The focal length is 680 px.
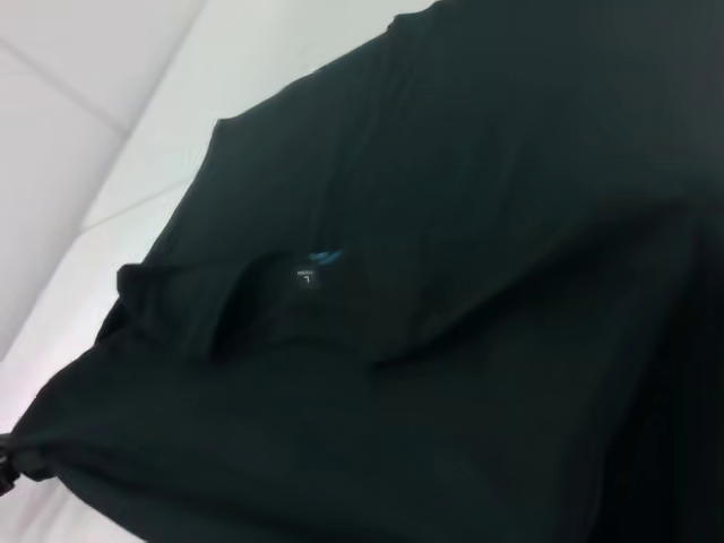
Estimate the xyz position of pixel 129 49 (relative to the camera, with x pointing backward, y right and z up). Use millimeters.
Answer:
(-1050, -363, 340)

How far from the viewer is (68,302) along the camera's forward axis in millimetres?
766

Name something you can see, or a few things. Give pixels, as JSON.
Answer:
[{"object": "shirt", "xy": [453, 284]}, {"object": "label", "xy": [325, 258]}]

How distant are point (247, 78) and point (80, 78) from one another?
15.05 inches

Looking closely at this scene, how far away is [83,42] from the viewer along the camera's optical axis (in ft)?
3.284

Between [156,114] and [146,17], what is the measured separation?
216 mm

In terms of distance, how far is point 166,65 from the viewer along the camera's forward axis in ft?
3.578

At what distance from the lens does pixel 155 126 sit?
0.924m

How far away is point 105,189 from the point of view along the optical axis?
3.004 feet

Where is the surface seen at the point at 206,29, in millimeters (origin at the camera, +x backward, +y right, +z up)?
(-1031, -242, 363)

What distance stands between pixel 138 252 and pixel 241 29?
357 millimetres

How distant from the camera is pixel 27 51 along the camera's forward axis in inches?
37.25

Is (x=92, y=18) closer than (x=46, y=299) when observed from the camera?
No

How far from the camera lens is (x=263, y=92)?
69.1 centimetres

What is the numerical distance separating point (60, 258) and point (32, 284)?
5.1 centimetres

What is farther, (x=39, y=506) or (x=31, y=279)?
(x=31, y=279)

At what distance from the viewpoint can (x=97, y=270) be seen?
75.0cm

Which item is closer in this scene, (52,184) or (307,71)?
(307,71)
